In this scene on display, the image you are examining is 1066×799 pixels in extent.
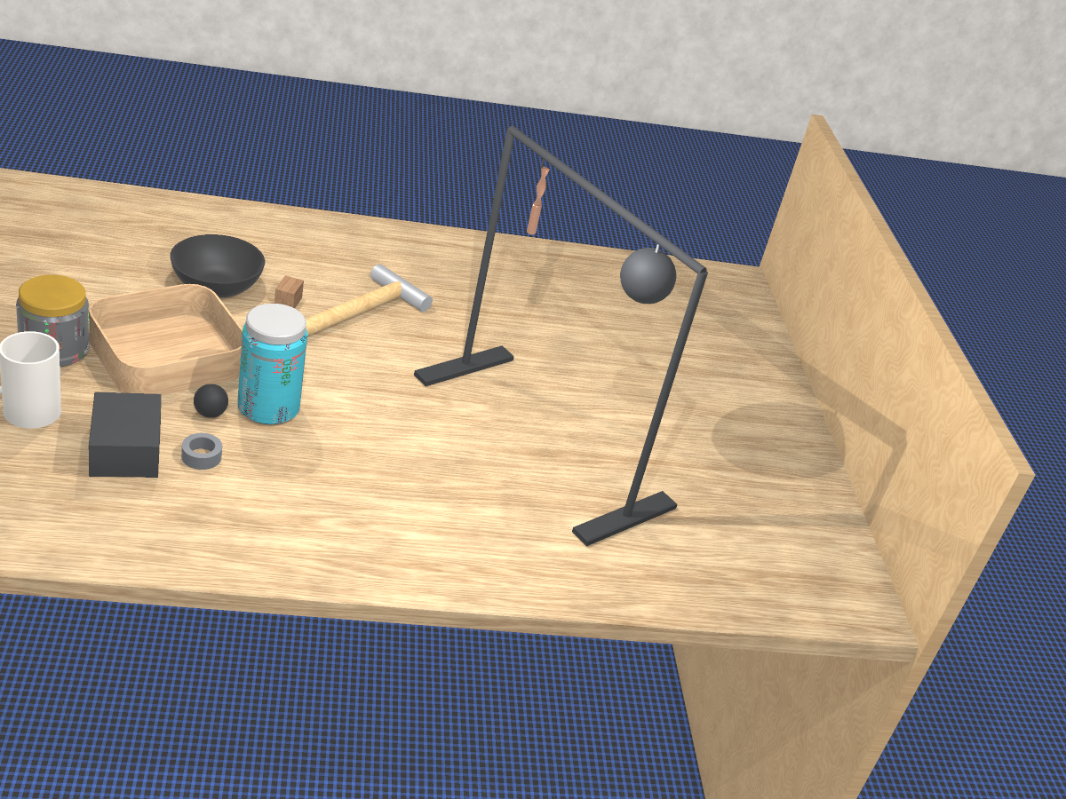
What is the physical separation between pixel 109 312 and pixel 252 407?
0.281m

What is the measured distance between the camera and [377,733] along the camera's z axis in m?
2.287

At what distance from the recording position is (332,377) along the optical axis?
5.944 feet

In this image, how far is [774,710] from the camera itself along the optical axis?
2.039 meters

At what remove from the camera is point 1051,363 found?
3.821m

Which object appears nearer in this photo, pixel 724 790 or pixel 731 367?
pixel 731 367

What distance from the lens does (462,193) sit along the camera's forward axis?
396.8 cm

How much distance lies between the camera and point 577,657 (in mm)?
2524

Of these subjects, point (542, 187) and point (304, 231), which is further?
point (304, 231)

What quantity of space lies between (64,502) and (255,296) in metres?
0.518

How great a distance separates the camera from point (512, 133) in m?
1.657

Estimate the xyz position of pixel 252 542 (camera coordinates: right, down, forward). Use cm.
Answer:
(-33.2, 17.0, 152.5)

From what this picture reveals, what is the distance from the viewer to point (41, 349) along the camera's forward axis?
5.301 ft

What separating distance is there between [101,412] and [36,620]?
932 mm

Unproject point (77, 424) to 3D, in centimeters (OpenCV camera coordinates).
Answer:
(-57.7, 3.2, 163.1)

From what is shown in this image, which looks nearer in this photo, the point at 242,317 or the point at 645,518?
the point at 645,518

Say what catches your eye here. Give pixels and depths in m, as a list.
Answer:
- box (124, 435): 1.556 m
- hammer (371, 300): 1.949 m

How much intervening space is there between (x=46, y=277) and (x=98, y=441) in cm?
29.8
